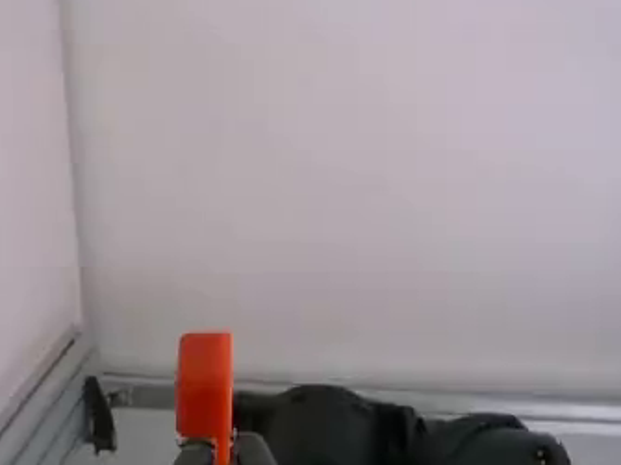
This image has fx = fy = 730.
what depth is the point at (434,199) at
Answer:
roughly 94.0 cm
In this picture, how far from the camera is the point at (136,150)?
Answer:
roughly 92.3 cm
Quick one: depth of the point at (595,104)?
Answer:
roughly 90.0 cm
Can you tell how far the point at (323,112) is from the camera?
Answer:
roughly 90.7 cm
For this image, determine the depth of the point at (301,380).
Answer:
roughly 101.8 cm
